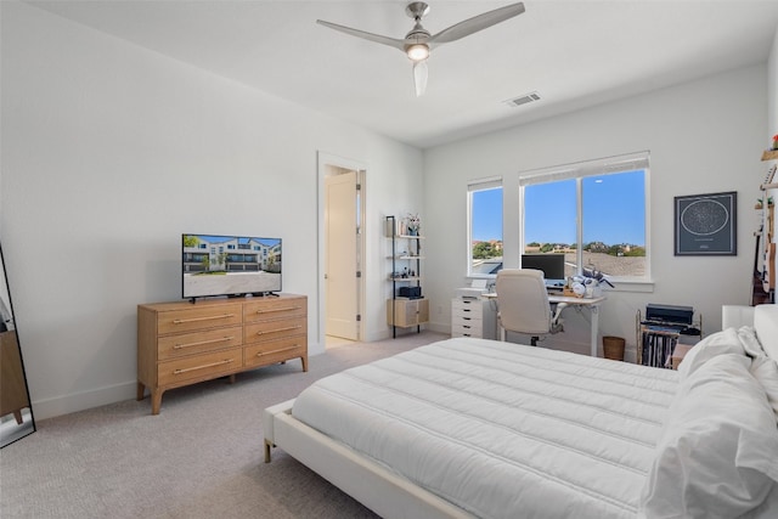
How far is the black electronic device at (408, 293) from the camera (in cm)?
551.2
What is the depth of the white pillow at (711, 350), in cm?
162.1
